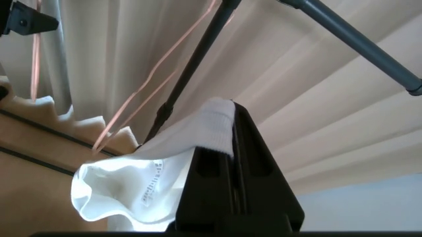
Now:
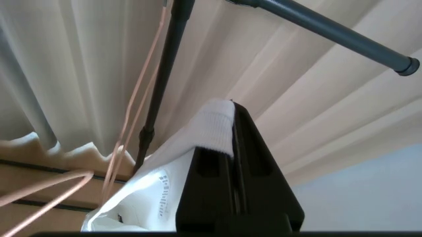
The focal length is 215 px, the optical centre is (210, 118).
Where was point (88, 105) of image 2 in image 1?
[110, 78]
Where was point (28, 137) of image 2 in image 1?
[43, 99]
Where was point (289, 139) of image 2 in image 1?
[290, 147]
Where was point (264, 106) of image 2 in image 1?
[275, 109]
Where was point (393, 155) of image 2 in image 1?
[388, 181]
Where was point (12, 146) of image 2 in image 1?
[28, 105]
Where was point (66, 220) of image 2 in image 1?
[65, 184]
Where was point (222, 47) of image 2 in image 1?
[248, 45]
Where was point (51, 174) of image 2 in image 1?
[59, 139]
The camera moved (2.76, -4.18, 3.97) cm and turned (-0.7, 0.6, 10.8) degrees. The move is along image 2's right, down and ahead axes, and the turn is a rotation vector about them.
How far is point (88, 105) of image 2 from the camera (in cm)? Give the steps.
In image 1: (110, 78)
Lens distortion: small
Corrected for the turn = (110, 78) rotated by (0.7, -0.6, -10.8) degrees = (101, 95)
Disparity in x = 101 − 88 = 13 px
Pixels from centre = 101 − 210 = -109 px
Depth = (focal length × move right − pixels from centre × move ahead) / disparity = (215 × 2.76 − (-109) × 3.97) / 13 = (593.4 − (-432.73)) / 13 = 1026.13 / 13 = 78.9 cm
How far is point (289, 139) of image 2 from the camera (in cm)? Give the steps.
In image 1: (290, 147)
Lens distortion: small
Corrected for the turn = (290, 147) rotated by (0.7, -0.6, -10.8) degrees = (291, 129)
Disparity in y = 129 − 139 = -10 px
Pixels from centre = 129 − 118 = 11 px
Depth = (focal length × move down − pixels from centre × move ahead) / disparity = (215 × (-4.18) − 11 × 3.97) / (-10) = (-898.7 − 43.67) / (-10) = -942.37 / (-10) = 94.2 cm
